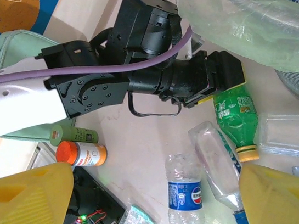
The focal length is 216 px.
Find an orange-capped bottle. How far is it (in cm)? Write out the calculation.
Location: (80, 154)
Opposite edges: (56, 152), (106, 156)
Span in pixels = sqrt((106 - 56)^2 + (156 - 152)^2) = 50 px
True span ≈ 11.4 cm
Depth = focal length * true span / span in pixels = 216 * 11.4 / 50 = 49.2 cm
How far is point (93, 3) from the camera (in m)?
0.681
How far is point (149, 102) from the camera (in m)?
0.496
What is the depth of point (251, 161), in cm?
34.6
